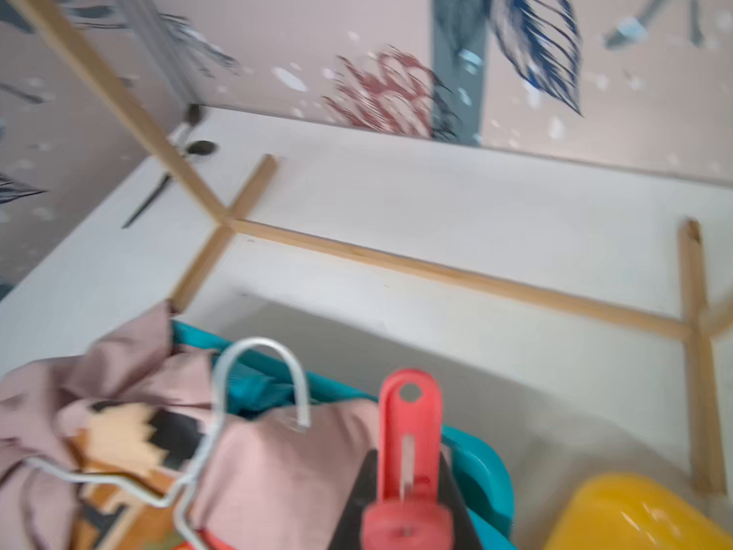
Comparing the spot at (190, 248) and the red-pink clothespin seen at (407, 436), the more distant object is the spot at (190, 248).
Along the camera's viewing axis, the spot at (726, 128) is 378 millimeters out.
Ranking the spot at (393, 536) and the spot at (365, 29) by depth, the farther comes out as the spot at (365, 29).
The spot at (577, 157) is at a depth of 486 millimeters.
The red-pink clothespin seen at (407, 436) lies at a distance from the spot at (577, 157) of about 561 millimeters.
From where the picture was taken, the spot at (71, 300) is about 524 millimeters away.
